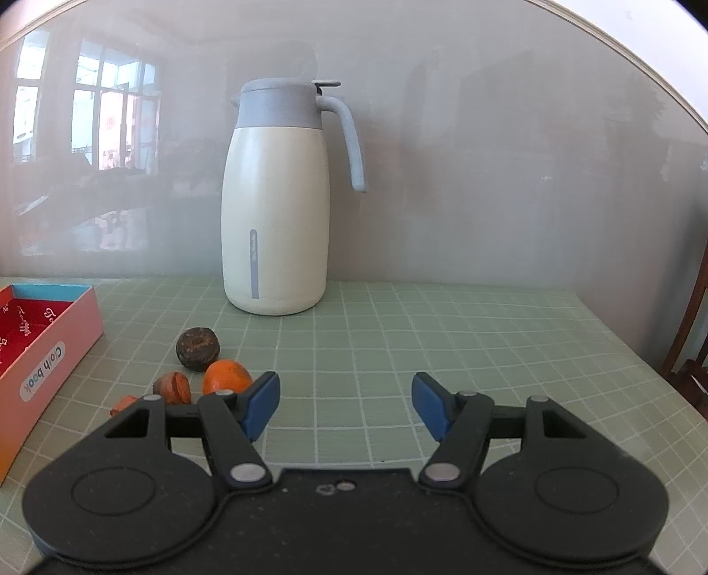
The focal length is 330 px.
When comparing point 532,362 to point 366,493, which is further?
point 532,362

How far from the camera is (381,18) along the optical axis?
34.0 cm

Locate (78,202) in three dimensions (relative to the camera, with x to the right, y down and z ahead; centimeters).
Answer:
(-45.8, -16.8, 40.8)

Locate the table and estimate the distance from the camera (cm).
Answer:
[442,336], 36.4 cm

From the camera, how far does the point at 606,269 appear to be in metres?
0.53

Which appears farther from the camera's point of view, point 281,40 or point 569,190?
point 569,190

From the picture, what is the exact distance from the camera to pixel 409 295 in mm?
451

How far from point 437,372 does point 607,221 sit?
517 millimetres

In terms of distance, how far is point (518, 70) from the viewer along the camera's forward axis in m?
0.37

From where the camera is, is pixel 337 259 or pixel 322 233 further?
pixel 337 259

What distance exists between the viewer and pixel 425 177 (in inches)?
17.56

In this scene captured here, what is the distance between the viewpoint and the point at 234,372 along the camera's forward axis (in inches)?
8.78

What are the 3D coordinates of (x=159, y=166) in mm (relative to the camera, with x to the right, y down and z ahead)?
(-277, -200, 408)

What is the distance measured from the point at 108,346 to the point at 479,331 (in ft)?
1.40

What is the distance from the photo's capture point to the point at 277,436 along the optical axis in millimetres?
222

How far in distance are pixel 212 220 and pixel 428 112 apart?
1.149ft

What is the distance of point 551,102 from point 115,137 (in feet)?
2.31

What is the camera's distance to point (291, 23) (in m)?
0.34
